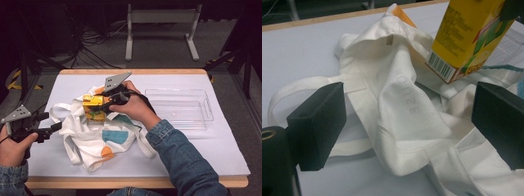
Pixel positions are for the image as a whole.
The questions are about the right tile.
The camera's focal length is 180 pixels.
Question: distance camera the bag @ (404, 118)
Answer: approximately 17 cm

Question: If you measured from the camera, how much farther would pixel (443, 94) be than pixel (443, 70)?
Answer: approximately 8 cm

Question: Could you estimate how far pixel (341, 150) is from the camera?
Answer: approximately 22 cm

Question: distance camera pixel (484, 25)
Answer: approximately 15 cm

